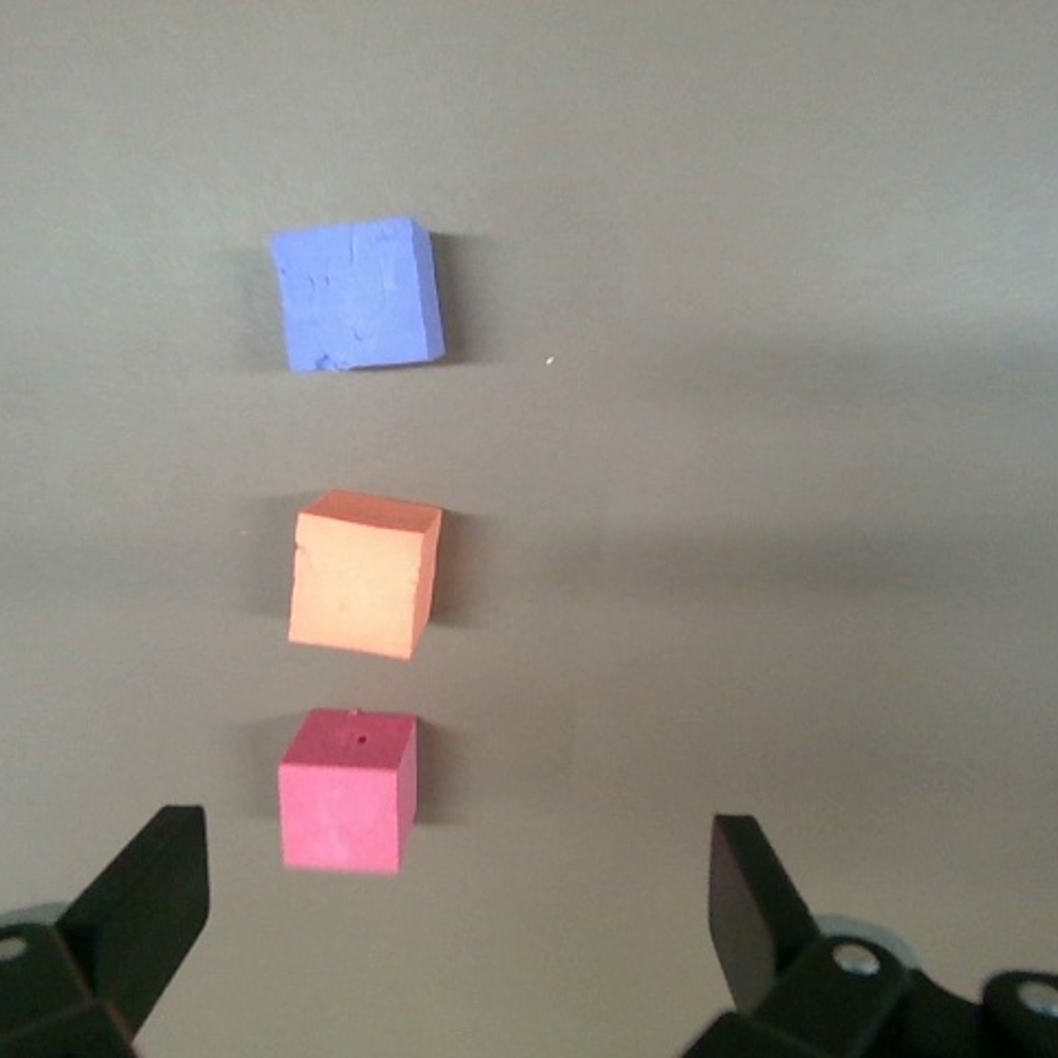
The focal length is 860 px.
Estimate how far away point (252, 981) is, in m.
0.525
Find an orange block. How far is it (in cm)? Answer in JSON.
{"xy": [369, 576], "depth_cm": 39.3}
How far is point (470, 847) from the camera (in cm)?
49.3
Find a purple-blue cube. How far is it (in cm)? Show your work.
Position in the image: (360, 296)
Opposite edges: (348, 222), (367, 369)
Size in the image = √((367 − 348)² + (369 − 222)²) = 148 px
Real size ≈ 6.0 cm
Depth = focal length × real size / size in the image = 860 × 6.0 / 148 = 34.9 cm
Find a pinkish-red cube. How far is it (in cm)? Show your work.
Position in the image: (347, 787)
Opposite edges: (342, 872), (351, 709)
Size in the image = √((351 − 342)² + (872 − 709)²) = 163 px
Real size ≈ 8.4 cm
Depth = focal length × real size / size in the image = 860 × 8.4 / 163 = 44.3 cm
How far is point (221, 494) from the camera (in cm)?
44.5
